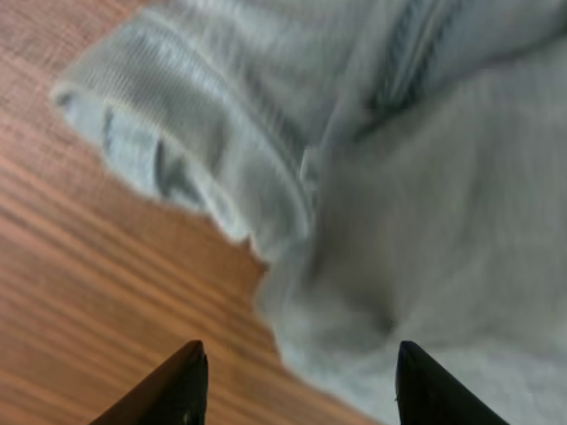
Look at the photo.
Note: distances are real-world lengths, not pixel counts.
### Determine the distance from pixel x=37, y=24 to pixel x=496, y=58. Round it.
about 0.09 m

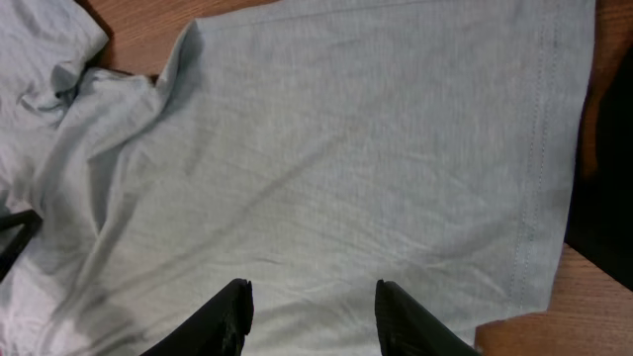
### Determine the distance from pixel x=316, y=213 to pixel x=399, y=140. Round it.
about 0.08 m

